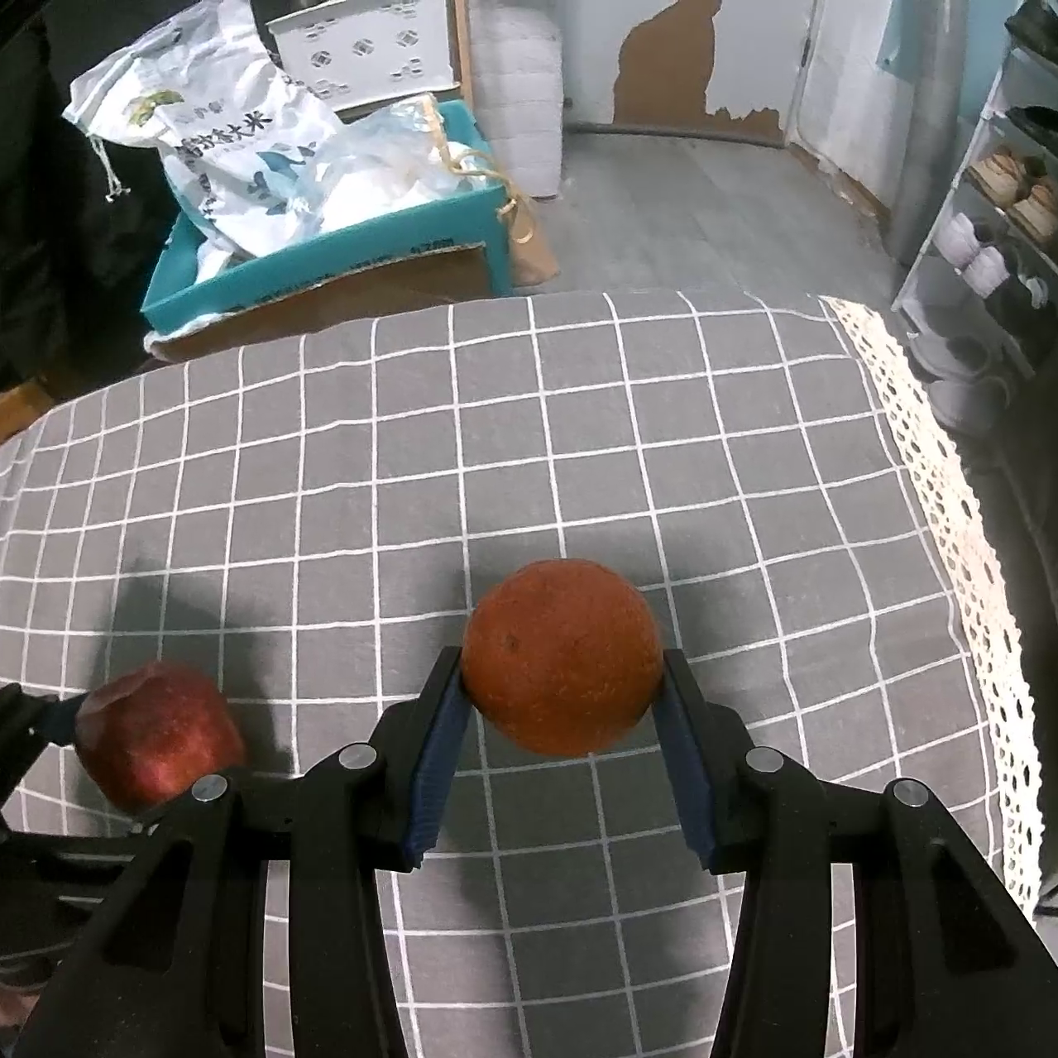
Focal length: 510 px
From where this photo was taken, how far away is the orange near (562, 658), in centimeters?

9.3 centimeters from the camera.

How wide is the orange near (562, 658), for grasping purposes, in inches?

I'd estimate 1.6 inches.

